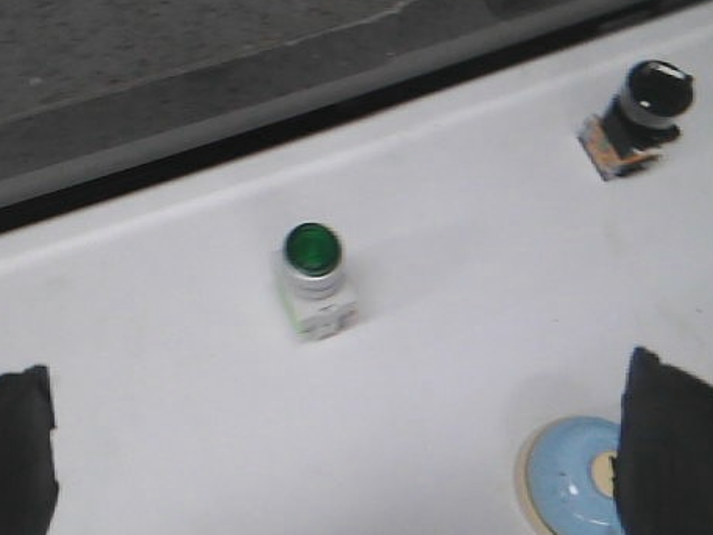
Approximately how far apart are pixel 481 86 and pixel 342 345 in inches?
7.27

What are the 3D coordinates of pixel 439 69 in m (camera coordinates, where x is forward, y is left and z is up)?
(0.452, -0.049, 0.118)

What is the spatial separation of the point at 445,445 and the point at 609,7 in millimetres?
290

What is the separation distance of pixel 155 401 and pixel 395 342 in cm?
12.1

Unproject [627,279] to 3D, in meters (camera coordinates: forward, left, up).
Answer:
(0.418, -0.146, -0.007)

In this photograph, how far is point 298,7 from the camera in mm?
348

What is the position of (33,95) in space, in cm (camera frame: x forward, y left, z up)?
(31.3, 13.4, 7.1)

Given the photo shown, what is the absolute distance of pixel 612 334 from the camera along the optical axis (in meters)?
0.404

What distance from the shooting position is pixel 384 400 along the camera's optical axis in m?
0.376

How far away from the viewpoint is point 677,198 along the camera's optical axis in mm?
442

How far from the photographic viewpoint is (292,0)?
0.349 metres

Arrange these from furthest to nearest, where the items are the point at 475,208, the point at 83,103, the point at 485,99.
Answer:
the point at 485,99 → the point at 475,208 → the point at 83,103

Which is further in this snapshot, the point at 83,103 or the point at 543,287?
the point at 543,287

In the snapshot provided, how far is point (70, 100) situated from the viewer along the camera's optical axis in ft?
1.032

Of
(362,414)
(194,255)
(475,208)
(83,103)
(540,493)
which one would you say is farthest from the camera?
(475,208)

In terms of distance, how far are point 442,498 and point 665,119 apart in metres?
0.216

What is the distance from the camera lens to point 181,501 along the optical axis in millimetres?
347

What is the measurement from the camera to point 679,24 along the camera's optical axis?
0.496 m

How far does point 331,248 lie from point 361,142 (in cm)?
13.4

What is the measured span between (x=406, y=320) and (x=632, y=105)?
0.158 m

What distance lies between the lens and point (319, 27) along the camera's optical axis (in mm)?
344

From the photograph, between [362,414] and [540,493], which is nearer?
[540,493]

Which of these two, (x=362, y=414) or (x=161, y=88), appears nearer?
(x=161, y=88)
